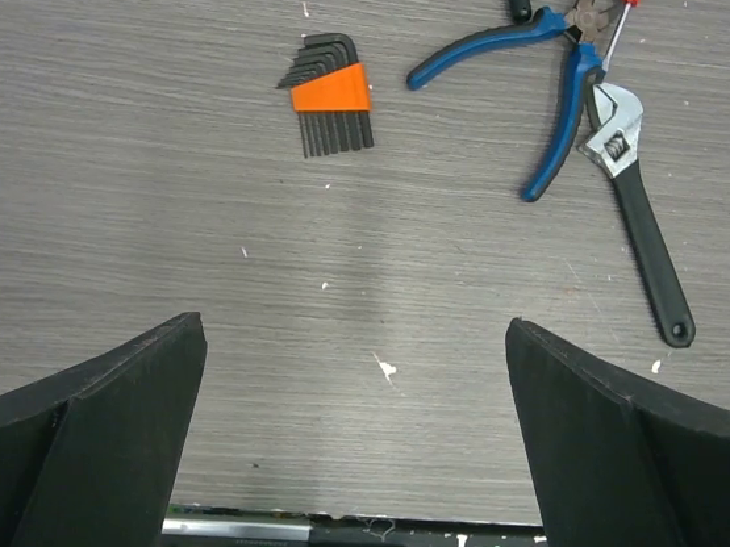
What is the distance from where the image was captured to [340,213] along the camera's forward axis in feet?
1.123

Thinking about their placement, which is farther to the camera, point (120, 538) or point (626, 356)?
point (626, 356)

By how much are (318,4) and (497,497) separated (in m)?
0.354

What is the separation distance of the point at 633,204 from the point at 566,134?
69mm

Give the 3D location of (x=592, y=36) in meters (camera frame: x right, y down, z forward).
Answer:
(0.151, -0.158, 0.338)

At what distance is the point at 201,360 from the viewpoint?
146mm

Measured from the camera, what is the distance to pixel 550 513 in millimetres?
116

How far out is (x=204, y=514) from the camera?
340 millimetres

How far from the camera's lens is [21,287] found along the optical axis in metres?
0.326

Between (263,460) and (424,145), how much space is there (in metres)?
0.235

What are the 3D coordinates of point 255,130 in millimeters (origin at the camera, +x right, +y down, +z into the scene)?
(-72, -94, 337)

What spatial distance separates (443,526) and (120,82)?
1.197ft

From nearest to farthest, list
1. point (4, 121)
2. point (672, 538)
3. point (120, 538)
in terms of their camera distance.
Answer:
point (672, 538), point (120, 538), point (4, 121)

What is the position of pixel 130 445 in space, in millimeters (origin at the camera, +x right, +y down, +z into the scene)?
(-46, 34, 101)

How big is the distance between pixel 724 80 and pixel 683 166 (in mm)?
69

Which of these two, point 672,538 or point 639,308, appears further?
point 639,308

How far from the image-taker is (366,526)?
13.65 inches

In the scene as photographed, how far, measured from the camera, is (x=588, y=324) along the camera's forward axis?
357mm

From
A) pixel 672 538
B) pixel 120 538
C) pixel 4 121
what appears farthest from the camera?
pixel 4 121

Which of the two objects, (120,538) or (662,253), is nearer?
(120,538)

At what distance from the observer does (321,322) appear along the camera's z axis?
342 mm

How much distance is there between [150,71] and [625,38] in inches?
12.83

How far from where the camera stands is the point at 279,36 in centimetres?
33.8
